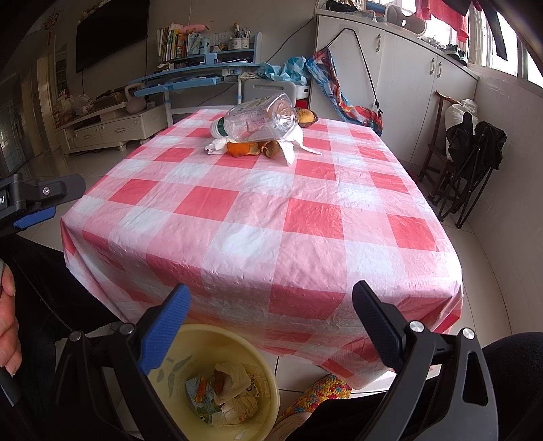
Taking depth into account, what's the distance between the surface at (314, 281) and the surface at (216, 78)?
about 108.9 centimetres
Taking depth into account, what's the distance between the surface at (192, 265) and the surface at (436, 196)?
about 146.4 centimetres
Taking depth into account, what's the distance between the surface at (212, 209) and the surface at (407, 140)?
about 143.4 centimetres
